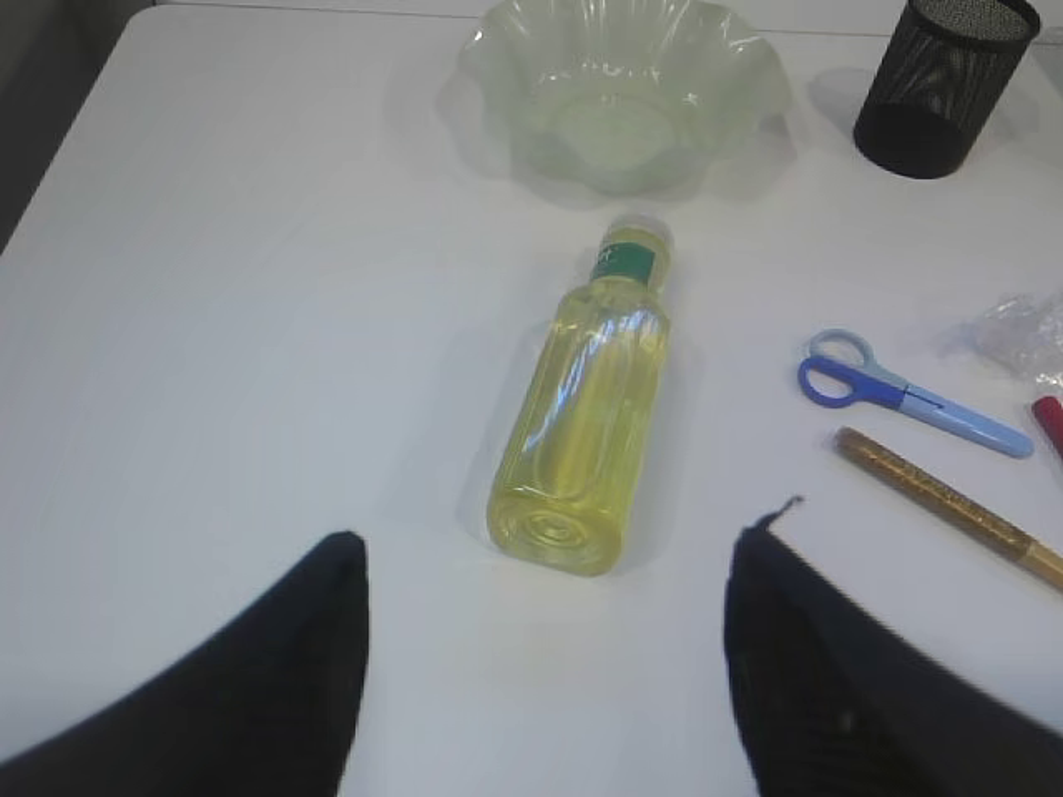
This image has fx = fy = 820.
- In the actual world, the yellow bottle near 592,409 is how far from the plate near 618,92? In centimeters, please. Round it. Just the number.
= 34
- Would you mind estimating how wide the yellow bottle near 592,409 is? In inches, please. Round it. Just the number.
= 2
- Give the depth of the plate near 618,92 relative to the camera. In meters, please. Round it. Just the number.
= 0.61
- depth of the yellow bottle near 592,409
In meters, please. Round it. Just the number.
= 0.37
